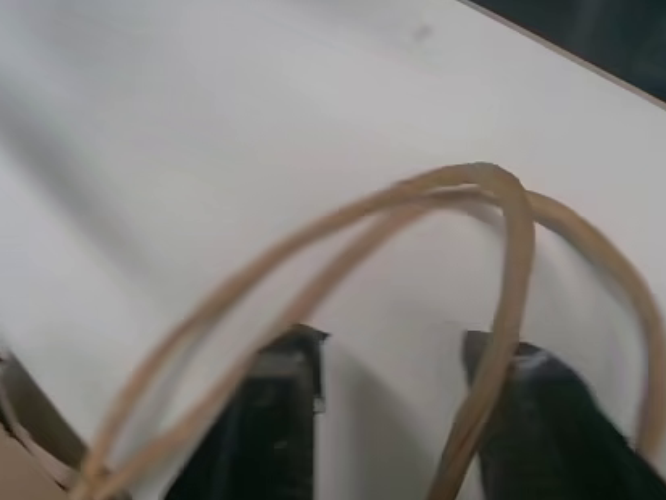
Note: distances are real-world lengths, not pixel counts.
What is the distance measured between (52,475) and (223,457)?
8.6 cm

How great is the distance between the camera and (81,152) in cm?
17.4

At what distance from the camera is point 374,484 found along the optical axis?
0.108 meters

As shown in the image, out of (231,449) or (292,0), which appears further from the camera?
(292,0)

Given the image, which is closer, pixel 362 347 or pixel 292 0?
pixel 362 347

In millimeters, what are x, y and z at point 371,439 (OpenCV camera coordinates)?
(7, 34, 112)

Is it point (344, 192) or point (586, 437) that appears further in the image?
point (344, 192)

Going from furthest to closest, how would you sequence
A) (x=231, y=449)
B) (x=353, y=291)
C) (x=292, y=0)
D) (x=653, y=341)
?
(x=292, y=0), (x=353, y=291), (x=653, y=341), (x=231, y=449)

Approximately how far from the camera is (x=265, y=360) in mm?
85

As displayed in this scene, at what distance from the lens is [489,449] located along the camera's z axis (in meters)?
0.081

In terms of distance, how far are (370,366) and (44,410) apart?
87 mm

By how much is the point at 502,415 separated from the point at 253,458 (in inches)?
1.25

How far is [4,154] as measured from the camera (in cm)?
19.1

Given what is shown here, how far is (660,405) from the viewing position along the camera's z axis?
0.096m

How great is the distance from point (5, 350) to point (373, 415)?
0.108 meters

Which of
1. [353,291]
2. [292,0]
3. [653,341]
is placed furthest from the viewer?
[292,0]

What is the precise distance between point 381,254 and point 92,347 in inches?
3.00

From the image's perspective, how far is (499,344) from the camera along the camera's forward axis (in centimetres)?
9.0

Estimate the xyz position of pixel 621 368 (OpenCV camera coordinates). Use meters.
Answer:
(0.046, 0.019, 0.100)

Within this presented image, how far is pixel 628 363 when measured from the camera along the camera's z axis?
0.100 metres

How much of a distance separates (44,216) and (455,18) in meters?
0.118

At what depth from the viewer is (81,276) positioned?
0.527 feet

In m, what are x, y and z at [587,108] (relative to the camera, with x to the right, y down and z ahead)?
(0.045, -0.025, 0.114)
